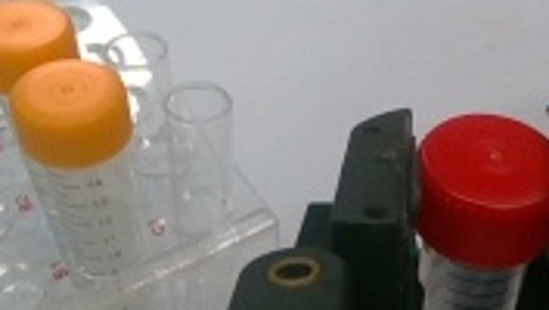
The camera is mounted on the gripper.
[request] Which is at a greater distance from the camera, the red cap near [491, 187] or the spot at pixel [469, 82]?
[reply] spot at pixel [469, 82]
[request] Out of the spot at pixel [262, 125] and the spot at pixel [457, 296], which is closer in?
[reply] spot at pixel [457, 296]
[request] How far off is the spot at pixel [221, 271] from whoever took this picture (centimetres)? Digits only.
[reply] 18.2
